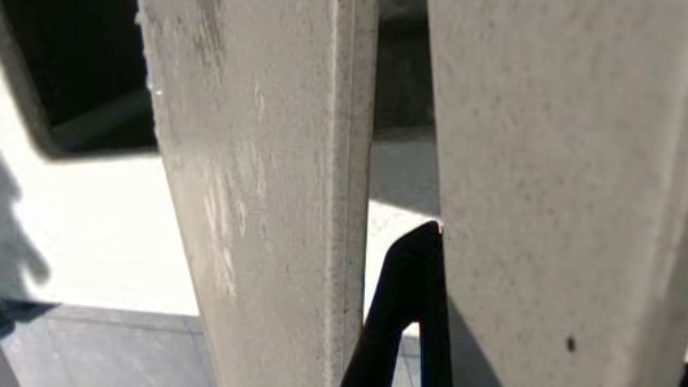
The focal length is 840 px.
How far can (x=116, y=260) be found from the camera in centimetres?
51.8

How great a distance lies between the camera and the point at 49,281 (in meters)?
0.576

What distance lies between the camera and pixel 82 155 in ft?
1.660

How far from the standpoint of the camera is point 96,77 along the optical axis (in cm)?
55.8

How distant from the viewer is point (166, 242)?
483 mm

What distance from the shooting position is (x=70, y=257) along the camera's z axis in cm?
54.9

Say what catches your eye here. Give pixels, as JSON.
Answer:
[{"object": "board", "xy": [587, 134]}]

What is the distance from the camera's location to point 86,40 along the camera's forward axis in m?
0.554

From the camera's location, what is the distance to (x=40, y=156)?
524 millimetres
